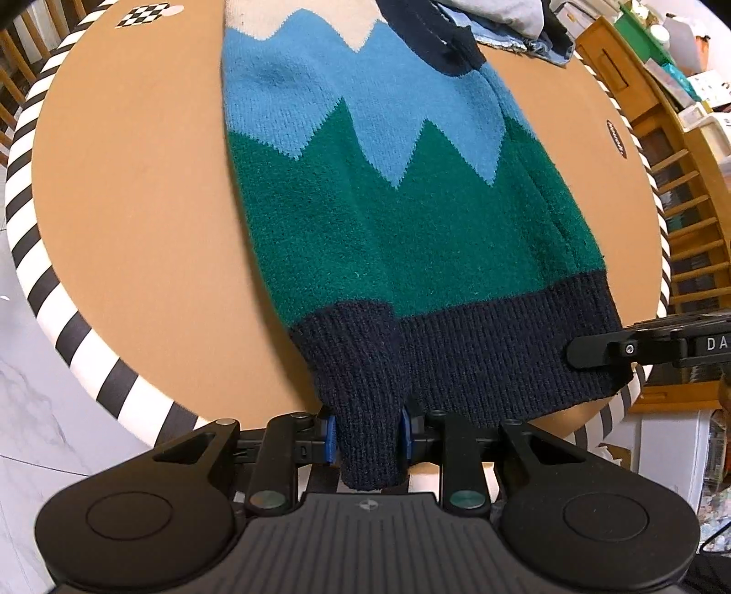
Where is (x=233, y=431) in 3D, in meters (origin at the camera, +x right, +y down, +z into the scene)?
(-0.039, 0.033, 0.089)

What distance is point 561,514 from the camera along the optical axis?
0.156 feet

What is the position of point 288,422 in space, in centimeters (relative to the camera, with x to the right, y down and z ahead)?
(-2.4, 3.2, 9.7)

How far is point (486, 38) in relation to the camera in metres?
0.274

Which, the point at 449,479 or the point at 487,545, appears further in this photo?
the point at 449,479

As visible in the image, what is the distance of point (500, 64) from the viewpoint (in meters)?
0.281

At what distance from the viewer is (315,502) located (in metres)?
0.058

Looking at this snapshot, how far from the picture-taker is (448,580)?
0.038 meters

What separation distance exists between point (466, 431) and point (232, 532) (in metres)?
0.068

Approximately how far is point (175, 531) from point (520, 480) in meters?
0.073

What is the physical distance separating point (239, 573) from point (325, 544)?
1.5cm

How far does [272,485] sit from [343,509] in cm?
1.7

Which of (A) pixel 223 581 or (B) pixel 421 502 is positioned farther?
(B) pixel 421 502

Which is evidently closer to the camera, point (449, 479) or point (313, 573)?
point (313, 573)

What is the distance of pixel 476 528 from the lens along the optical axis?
0.049 metres

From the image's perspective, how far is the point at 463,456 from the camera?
0.250ft

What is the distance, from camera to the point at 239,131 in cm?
15.4

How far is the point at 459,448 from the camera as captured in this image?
0.263ft

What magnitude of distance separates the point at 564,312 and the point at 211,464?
0.712ft

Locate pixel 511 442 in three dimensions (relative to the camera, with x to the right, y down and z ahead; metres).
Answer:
(0.038, 0.034, 0.081)

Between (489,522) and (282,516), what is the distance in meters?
0.038
